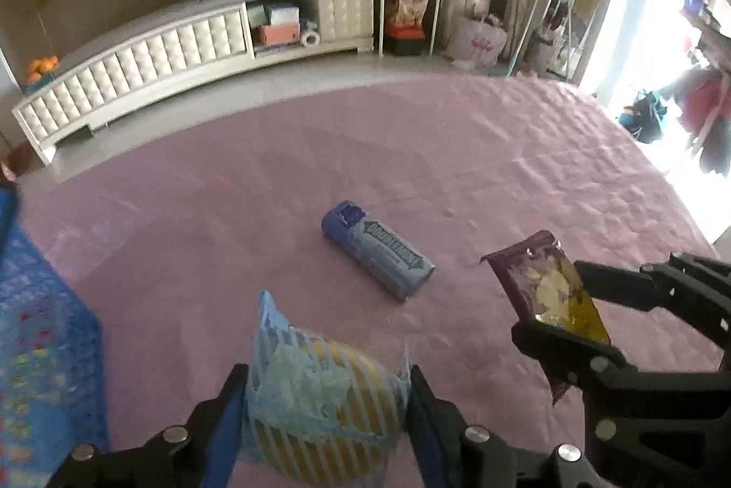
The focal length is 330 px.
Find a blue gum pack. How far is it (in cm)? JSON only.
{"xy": [375, 257], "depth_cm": 20.2}
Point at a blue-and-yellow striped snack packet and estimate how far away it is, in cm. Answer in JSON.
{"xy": [324, 408], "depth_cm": 10.0}
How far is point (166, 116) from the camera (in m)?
1.12
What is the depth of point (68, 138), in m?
1.17
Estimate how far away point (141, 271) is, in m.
0.22
